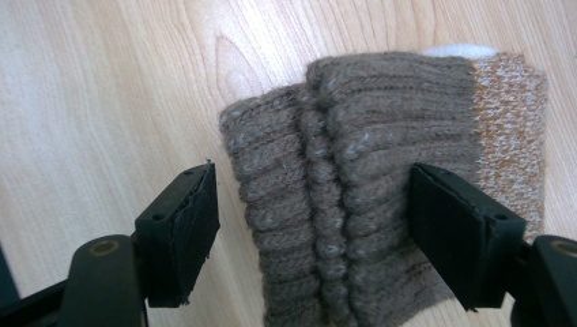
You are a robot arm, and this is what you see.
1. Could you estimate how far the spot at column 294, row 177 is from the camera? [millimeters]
Maybe 82 millimeters.
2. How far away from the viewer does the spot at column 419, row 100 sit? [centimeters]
9.8 centimeters from the camera.
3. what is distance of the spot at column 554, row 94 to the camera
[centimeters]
Maybe 18.9 centimeters.
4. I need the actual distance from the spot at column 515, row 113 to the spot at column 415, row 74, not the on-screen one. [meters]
Best guess: 0.049 meters.
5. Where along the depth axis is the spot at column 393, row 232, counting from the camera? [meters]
Roughly 0.081 meters from the viewpoint.
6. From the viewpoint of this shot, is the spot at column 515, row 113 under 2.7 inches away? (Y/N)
N
